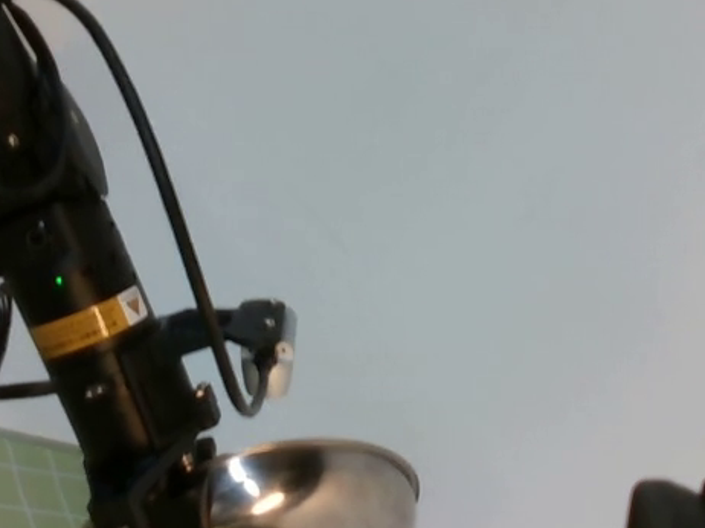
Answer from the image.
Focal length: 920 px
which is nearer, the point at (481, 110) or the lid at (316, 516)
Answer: The lid at (316, 516).
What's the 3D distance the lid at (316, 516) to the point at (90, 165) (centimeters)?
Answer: 19.2 centimeters.
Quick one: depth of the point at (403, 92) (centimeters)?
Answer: 84.1 centimeters.
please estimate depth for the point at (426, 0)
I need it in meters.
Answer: 0.832 meters.
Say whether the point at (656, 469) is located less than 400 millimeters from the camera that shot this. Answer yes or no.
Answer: No.
